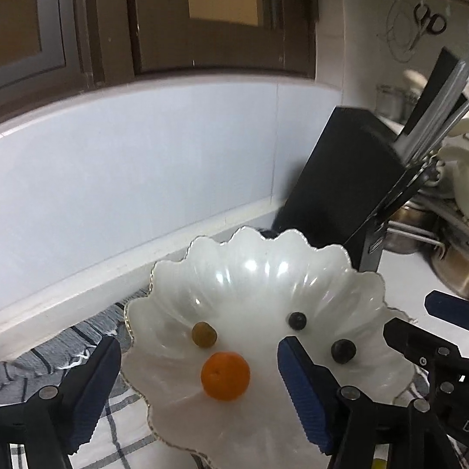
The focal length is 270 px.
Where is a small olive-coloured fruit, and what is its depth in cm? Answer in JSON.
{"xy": [203, 332], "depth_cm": 27.3}
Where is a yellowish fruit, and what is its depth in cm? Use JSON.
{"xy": [379, 466], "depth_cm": 13.8}
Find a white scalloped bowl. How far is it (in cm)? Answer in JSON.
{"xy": [241, 286], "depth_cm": 32.7}
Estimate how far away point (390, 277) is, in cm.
34.9
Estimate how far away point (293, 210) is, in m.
0.357
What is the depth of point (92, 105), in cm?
20.3
